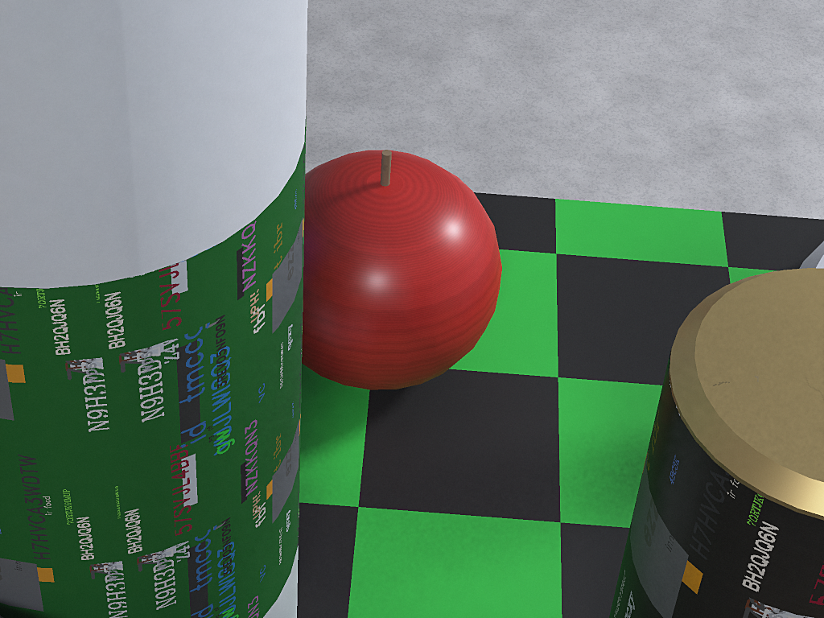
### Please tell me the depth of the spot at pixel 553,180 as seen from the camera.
The depth is 1.67 m.

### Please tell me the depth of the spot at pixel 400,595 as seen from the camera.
The depth is 0.42 m.

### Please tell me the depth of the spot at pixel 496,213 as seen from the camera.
The depth is 0.53 m.

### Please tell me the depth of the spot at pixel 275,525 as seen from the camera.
The depth is 0.35 m.

